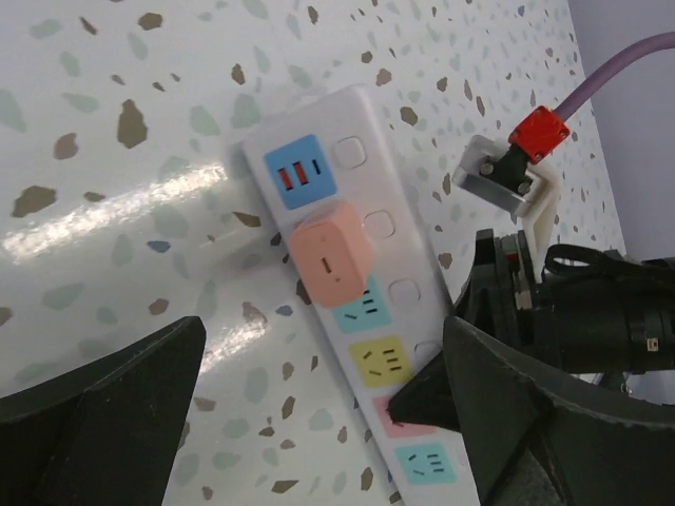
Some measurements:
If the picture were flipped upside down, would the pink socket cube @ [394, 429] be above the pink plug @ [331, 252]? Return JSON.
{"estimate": "yes"}
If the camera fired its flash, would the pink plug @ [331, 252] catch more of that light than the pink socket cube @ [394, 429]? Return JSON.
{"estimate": "yes"}
